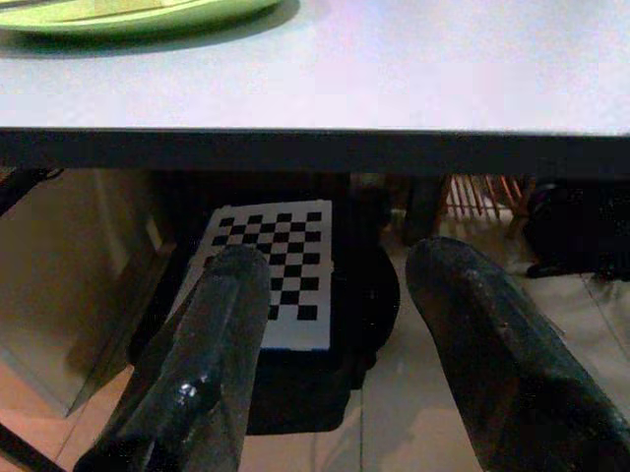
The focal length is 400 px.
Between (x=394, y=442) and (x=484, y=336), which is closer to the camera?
(x=484, y=336)

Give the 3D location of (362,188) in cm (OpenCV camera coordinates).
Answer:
(14.0, -12.3, 107.8)

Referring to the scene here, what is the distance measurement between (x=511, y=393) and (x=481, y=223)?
114.6 cm

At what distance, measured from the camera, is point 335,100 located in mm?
141

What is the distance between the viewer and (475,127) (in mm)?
122

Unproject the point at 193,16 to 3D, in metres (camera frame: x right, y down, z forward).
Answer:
(-0.057, -0.106, 0.192)

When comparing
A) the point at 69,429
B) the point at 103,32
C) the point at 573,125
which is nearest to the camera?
the point at 573,125

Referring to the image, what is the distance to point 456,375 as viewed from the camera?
8.2cm

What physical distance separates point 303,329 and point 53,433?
21.78 inches

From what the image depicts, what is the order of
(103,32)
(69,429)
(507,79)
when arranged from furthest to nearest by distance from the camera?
(69,429) → (103,32) → (507,79)

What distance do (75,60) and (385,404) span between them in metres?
0.756

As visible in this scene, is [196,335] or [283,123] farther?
[283,123]

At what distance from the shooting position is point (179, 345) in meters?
0.064

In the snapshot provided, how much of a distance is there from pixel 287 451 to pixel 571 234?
81.3 cm

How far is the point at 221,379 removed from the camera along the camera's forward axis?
6.2 centimetres

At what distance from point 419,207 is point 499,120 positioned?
89.5 centimetres

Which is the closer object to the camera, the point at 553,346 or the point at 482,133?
the point at 553,346

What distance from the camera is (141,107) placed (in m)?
0.147

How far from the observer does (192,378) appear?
0.194 feet

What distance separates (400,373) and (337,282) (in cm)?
27.9

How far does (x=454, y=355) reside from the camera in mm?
81

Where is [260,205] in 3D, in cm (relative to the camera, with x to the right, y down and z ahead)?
(-11.1, -6.3, 87.3)

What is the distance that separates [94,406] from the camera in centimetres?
78.7
